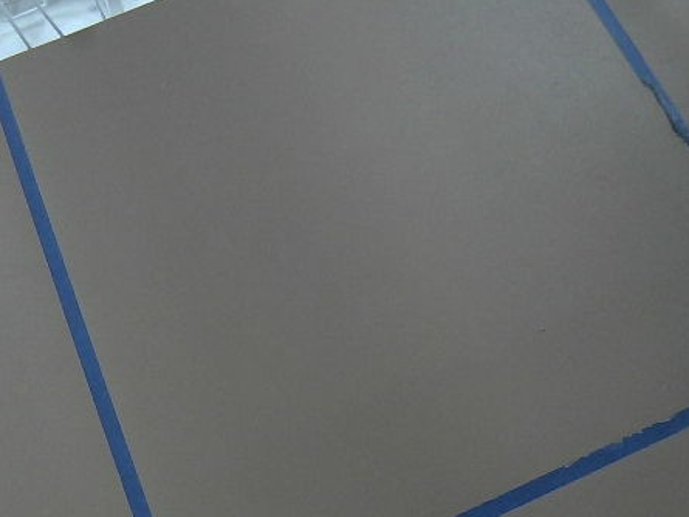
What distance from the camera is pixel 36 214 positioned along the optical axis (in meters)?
0.467

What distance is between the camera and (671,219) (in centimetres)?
46.1

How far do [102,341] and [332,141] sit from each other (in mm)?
195

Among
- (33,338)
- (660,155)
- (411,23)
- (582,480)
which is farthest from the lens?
(411,23)

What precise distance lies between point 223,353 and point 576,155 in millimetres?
259

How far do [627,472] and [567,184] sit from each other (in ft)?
0.592

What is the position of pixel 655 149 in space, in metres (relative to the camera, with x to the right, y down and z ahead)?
(0.201, -0.070, 0.476)

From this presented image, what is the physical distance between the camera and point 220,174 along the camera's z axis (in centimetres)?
47.4

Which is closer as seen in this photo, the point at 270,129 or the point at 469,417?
the point at 469,417

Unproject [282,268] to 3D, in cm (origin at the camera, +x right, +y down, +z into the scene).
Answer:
(-3.9, 0.6, 45.3)

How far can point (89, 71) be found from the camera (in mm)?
500

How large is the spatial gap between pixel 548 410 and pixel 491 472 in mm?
50

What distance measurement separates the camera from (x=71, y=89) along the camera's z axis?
49.5cm

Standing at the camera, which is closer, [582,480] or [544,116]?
[582,480]

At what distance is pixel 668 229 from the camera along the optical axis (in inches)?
18.06

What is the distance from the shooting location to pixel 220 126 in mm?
485

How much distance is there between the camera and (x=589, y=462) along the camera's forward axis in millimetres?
414

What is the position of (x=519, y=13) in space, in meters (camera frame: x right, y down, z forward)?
(0.120, -0.169, 0.510)

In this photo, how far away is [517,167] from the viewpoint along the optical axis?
473mm

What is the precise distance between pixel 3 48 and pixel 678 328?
21.47 inches

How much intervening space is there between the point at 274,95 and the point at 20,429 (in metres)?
0.268

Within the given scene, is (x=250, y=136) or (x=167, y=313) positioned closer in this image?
(x=167, y=313)

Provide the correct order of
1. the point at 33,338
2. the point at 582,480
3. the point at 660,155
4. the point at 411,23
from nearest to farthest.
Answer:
the point at 582,480 → the point at 33,338 → the point at 660,155 → the point at 411,23
